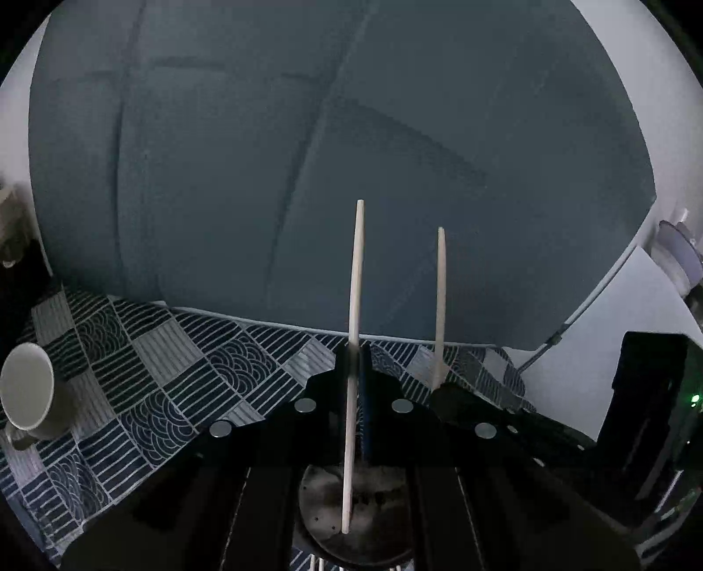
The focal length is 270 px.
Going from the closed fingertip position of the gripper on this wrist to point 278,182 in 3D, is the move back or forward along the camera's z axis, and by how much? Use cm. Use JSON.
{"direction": "forward", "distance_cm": 10.9}

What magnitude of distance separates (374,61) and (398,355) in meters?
0.422

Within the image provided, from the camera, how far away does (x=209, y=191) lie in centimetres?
23.0

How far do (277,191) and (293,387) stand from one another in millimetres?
242

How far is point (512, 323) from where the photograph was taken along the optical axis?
526mm

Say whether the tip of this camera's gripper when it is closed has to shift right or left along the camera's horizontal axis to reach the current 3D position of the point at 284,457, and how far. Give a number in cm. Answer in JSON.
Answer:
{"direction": "left", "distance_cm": 1.7}

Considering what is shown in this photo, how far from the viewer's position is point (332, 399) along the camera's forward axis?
0.085 metres

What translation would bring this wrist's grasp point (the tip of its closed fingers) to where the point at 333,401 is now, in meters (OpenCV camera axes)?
(-0.005, 0.003, -0.047)

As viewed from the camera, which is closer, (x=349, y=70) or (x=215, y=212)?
(x=349, y=70)

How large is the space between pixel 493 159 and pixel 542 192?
0.371ft

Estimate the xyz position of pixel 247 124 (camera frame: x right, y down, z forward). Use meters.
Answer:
(-0.090, -0.141, 0.193)

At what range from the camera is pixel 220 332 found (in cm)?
34.1

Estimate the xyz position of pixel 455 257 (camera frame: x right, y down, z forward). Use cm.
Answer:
(14.3, -3.9, 34.8)

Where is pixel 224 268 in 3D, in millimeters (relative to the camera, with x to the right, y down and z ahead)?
(-152, -22, 302)

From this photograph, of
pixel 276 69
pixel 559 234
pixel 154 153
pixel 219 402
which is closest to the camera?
pixel 276 69

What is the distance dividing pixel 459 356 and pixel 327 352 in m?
0.283

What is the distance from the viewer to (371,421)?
7.4cm

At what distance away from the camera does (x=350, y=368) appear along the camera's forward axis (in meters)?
0.117

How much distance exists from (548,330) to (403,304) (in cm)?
53.8

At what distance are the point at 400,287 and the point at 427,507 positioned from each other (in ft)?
1.113

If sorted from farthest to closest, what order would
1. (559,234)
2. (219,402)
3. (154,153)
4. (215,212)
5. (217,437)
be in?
(559,234), (219,402), (215,212), (154,153), (217,437)

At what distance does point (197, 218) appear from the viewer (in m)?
0.248

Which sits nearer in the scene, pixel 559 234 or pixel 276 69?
pixel 276 69

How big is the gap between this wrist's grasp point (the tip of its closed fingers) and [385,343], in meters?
0.339

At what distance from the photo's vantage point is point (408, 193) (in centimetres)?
26.9

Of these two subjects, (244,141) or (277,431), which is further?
(244,141)

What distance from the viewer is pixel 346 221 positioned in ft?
0.930
